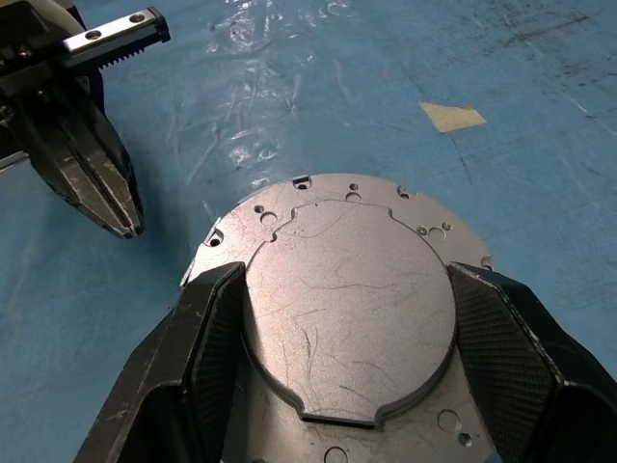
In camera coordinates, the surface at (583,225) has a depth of 152 mm.
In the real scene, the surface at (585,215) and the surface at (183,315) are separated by 162 mm, point to point.
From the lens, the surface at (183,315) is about 73 mm away.
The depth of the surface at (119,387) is 61 mm.
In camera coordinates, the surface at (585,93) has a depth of 194 mm.
